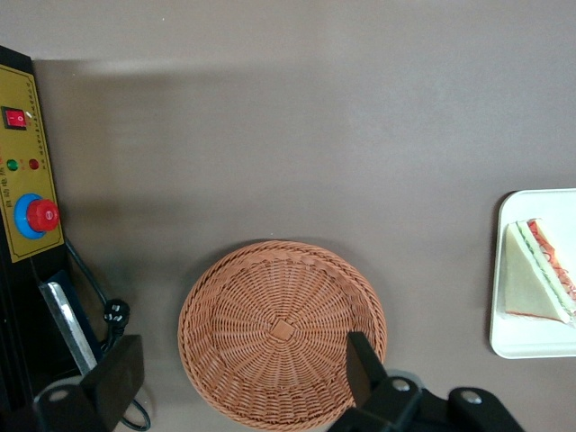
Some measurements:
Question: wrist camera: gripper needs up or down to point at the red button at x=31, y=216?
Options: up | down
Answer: up

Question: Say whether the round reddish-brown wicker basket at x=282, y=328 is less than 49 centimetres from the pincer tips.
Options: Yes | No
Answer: Yes

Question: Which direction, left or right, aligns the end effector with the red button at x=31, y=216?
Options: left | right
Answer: left

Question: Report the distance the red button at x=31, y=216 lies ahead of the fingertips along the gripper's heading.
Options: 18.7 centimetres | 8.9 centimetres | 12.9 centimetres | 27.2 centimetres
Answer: 27.2 centimetres

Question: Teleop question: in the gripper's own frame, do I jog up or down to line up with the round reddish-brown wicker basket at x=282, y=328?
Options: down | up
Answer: down

